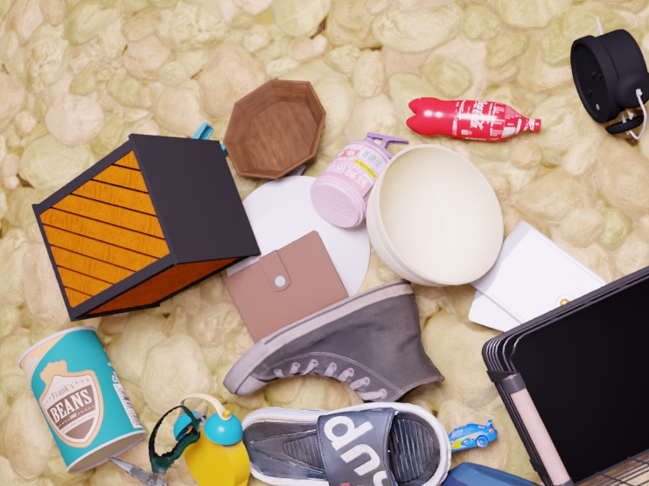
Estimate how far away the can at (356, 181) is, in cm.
87.5
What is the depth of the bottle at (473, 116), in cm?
86.8
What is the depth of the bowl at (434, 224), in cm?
84.2
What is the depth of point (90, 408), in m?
0.903
